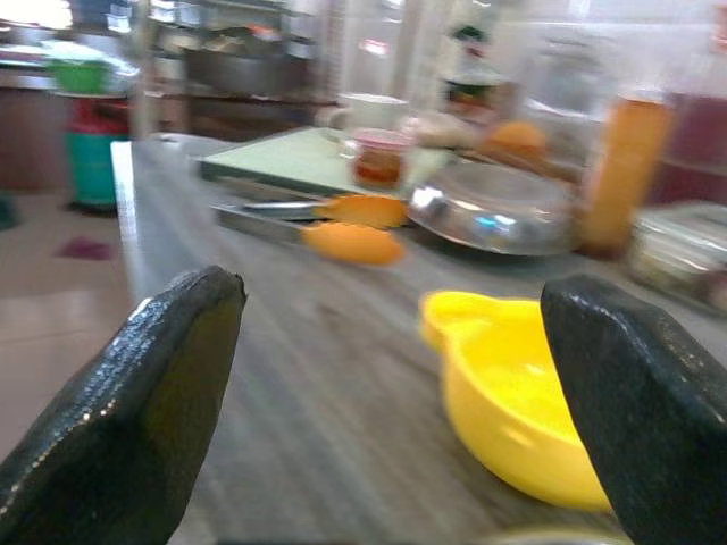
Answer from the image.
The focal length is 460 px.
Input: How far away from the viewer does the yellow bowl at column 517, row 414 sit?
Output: about 17.0 cm
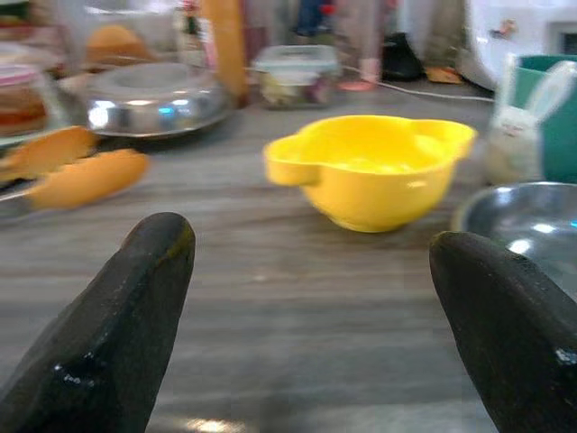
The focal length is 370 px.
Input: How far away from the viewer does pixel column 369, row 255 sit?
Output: about 23.5 cm
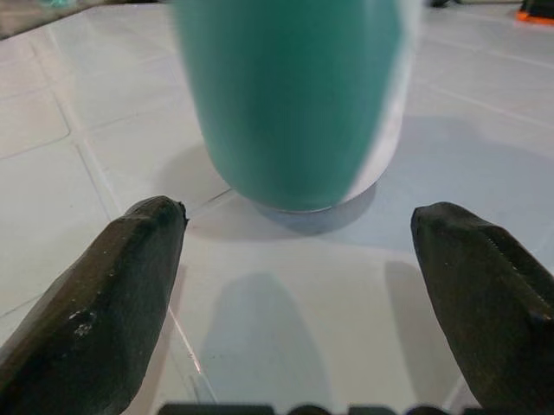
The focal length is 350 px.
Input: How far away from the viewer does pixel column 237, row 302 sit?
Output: about 11.4 cm
